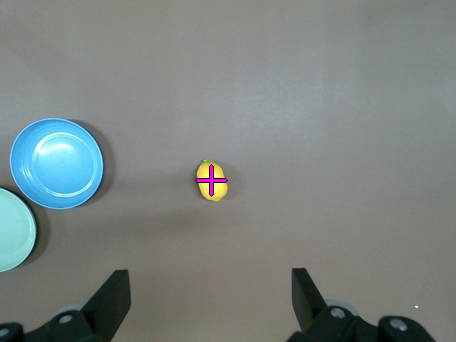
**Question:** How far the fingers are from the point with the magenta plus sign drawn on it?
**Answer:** 41.0 cm

